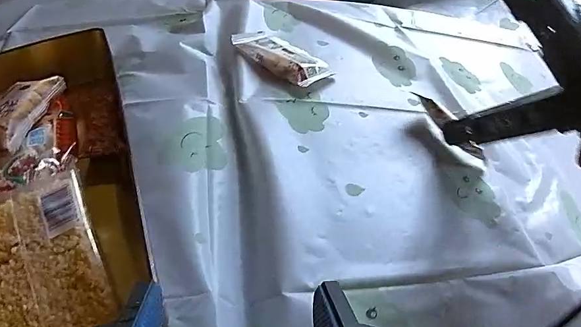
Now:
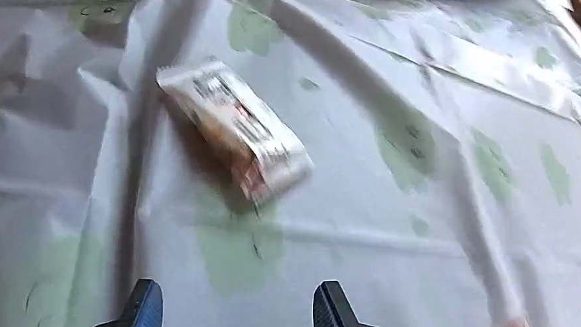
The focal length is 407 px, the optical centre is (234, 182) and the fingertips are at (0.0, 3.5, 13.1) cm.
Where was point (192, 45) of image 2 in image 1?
[246, 27]
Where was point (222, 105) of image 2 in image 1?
[275, 49]
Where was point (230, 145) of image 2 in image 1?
[286, 65]
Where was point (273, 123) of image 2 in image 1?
[308, 56]
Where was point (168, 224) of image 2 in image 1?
[259, 103]
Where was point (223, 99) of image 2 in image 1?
[275, 47]
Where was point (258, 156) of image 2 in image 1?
[304, 69]
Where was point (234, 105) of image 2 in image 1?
[282, 49]
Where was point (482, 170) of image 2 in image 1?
[452, 76]
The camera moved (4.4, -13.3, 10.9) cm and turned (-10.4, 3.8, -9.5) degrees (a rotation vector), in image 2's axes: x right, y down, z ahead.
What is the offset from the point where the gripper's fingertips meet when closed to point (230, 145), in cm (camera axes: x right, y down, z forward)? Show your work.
Match in image 1: (286, 65)
Lens distortion: small
Without the rotation = (286, 65) rotated by (10.4, -3.8, 9.5) degrees = (288, -10)
Shift in y = -10 − 145 = -155 px
Pixels from centre = -10 − 182 = -192 px
Depth = (focal length × move down − pixels from centre × move ahead) ÷ shift = (407 × (-13.3) − (-192) × 10.9) ÷ (-155) = (-5413.1 − (-2092.8)) ÷ (-155) = -3320.3 ÷ (-155) = 21.4 cm
Right of the camera = (x − centre x) × depth ÷ focal length = (230 − 234) × 21.4 ÷ 407 = -0.2 cm
Down from the camera = (y − centre y) × depth ÷ focal length = (145 − 182) × 21.4 ÷ 407 = -1.9 cm
From the fingertips = (right, down, depth) − fingertips = (-0.2, -1.9, 21.4) − (0.0, 3.5, 13.1) = (-0.2, -5.4, 8.3) cm
Is that point where the fingertips would close? no
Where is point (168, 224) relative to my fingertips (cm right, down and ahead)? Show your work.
Match in image 1: (259, 103)
Lens distortion: small
Without the rotation = (259, 103) rotated by (10.4, -3.8, 9.5) degrees = (252, 27)
Shift in y = 27 − 224 = -197 px
Pixels from centre = 27 − 182 = -155 px
Depth = (focal length × move down − pixels from centre × move ahead) ÷ shift = (407 × (-13.3) − (-155) × 10.9) ÷ (-197) = (-5413.1 − (-1689.5)) ÷ (-197) = -3723.6 ÷ (-197) = 18.9 cm
Right of the camera = (x − centre x) × depth ÷ focal length = (168 − 234) × 18.9 ÷ 407 = -3.1 cm
Down from the camera = (y − centre y) × depth ÷ focal length = (224 − 182) × 18.9 ÷ 407 = 2.0 cm
From the fingertips = (right, down, depth) − fingertips = (-3.1, 2.0, 18.9) − (0.0, 3.5, 13.1) = (-3.1, -1.5, 5.8) cm
Is that point where the fingertips would close? no
